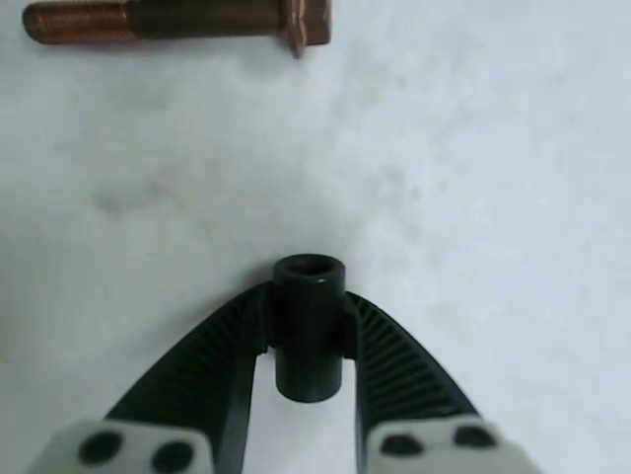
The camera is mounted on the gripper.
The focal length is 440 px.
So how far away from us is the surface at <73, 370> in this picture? 12.5 cm.
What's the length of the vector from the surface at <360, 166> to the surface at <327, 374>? 5.7 cm.
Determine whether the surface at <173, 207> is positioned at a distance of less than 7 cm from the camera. Nope.
